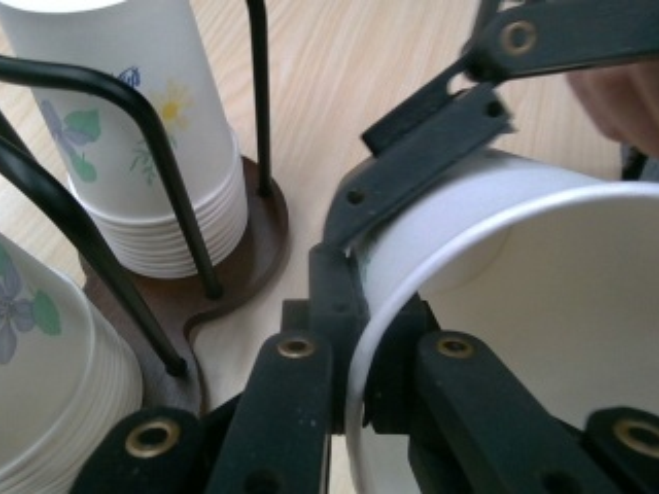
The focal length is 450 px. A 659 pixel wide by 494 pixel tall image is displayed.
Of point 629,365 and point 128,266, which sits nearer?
point 629,365

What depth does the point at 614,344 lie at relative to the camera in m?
0.10

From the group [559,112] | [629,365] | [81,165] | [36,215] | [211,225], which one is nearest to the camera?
[629,365]

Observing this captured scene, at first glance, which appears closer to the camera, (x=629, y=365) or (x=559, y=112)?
(x=629, y=365)

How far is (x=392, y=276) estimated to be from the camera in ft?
0.24

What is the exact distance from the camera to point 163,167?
133 mm

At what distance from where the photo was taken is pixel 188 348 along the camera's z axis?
0.19 meters

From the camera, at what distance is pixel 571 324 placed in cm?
12.0

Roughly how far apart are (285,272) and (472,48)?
0.16 m

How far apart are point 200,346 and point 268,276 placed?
4.6 cm

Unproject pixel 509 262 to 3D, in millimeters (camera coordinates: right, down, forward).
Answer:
(57, 5, 145)

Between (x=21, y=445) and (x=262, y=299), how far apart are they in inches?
4.66

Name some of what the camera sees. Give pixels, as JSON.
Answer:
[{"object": "dark wire cup holder", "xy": [225, 278]}]

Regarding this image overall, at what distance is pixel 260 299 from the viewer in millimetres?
219

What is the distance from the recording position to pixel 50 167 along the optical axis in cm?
25.4

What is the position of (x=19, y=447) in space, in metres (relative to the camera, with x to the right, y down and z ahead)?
(-0.084, 0.054, 0.115)

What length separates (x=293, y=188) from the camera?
25.9 centimetres
